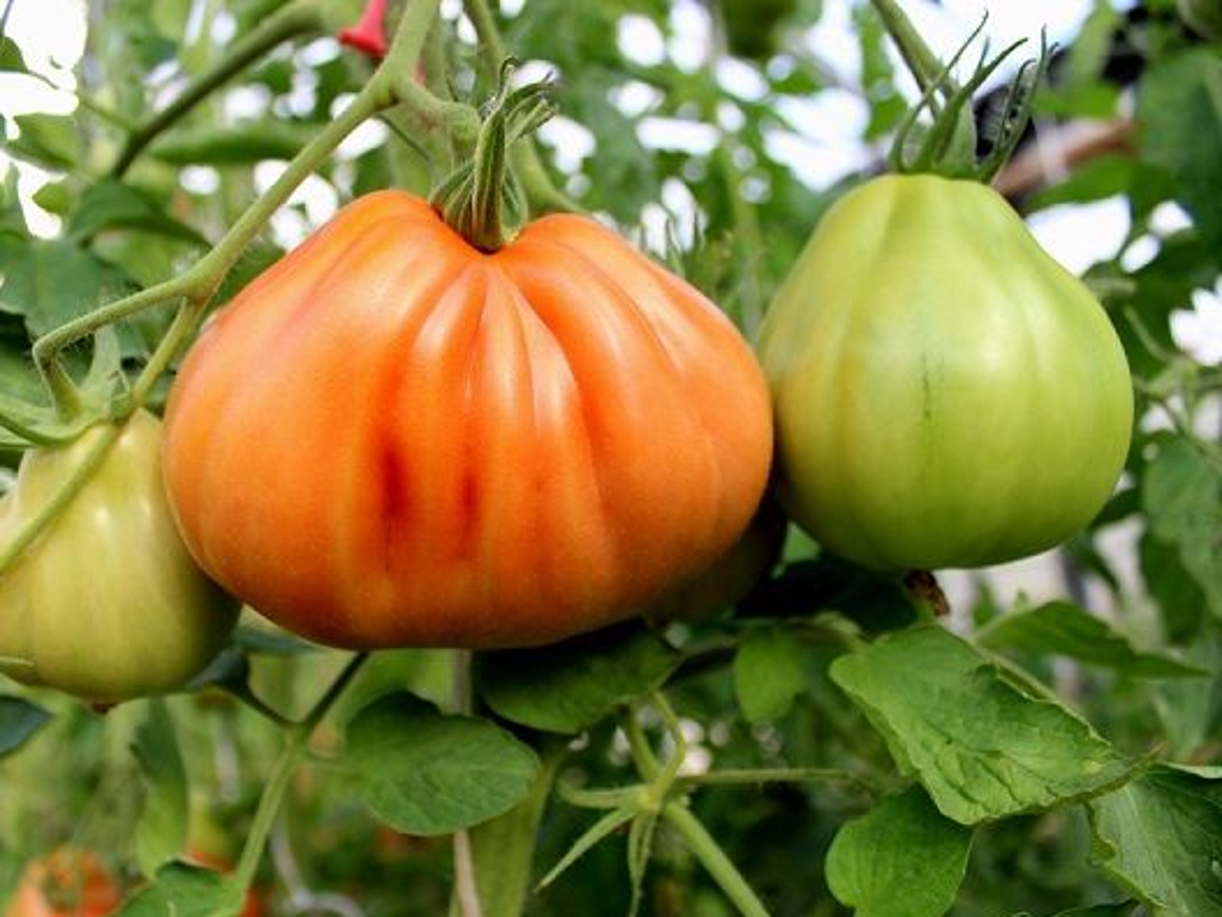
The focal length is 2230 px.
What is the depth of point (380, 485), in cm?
37.0
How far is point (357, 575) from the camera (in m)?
0.373
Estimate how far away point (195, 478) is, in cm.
37.9
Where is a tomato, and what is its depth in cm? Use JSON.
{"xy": [461, 434], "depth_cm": 37.1}
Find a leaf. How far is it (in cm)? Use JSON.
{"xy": [973, 728], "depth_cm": 39.3}
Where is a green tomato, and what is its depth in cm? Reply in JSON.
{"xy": [940, 380], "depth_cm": 40.2}
